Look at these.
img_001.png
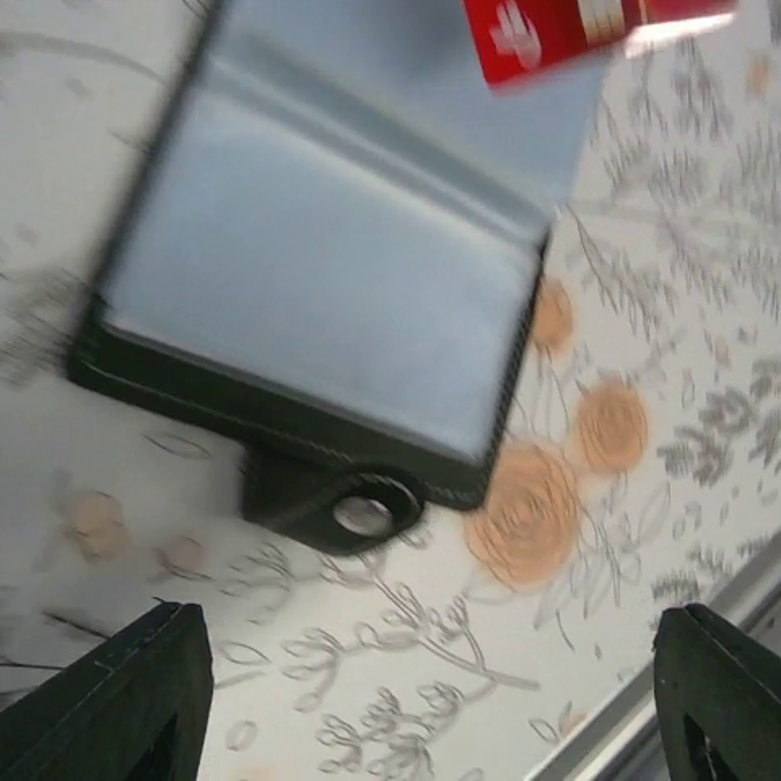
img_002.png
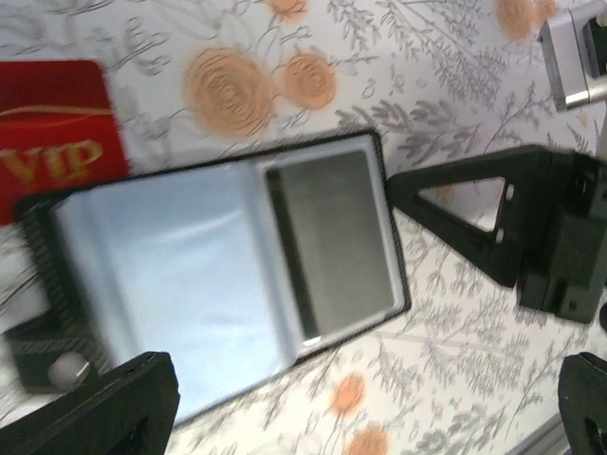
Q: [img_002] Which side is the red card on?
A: Left.
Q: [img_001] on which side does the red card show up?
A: Right.
